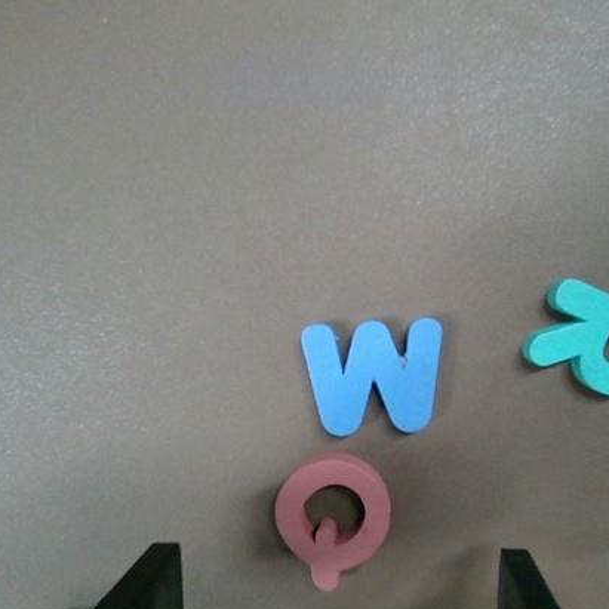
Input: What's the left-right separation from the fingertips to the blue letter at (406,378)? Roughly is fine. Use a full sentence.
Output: Measured sideways from the fingers, the position of the blue letter at (406,378) is 0.02 m to the right.
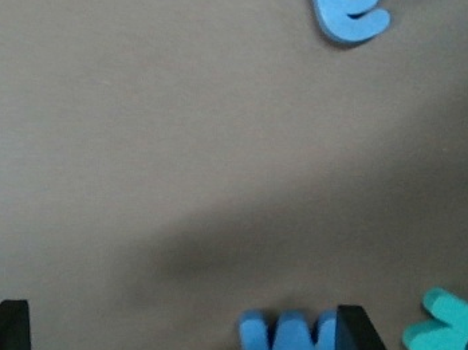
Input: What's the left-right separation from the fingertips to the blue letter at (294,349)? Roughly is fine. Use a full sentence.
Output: Measured sideways from the fingers, the position of the blue letter at (294,349) is 0.04 m to the right.
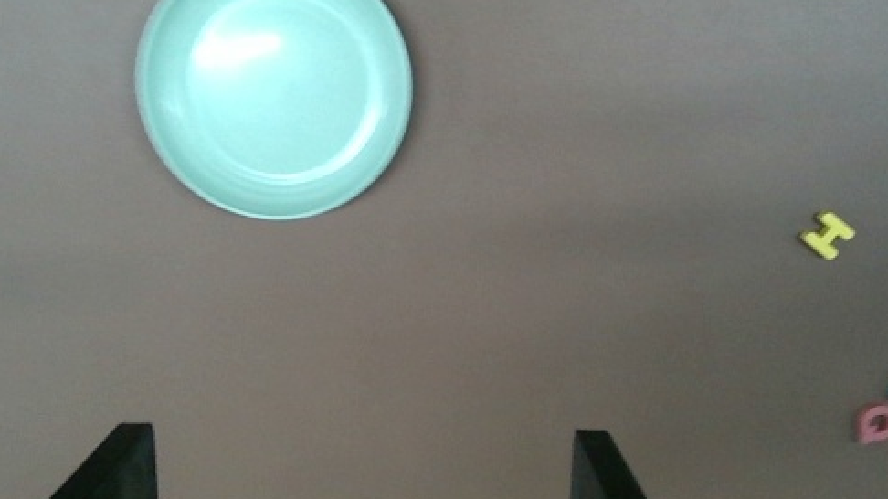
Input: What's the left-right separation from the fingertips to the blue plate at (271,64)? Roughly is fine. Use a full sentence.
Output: Measured sideways from the fingers, the position of the blue plate at (271,64) is 0.10 m to the left.
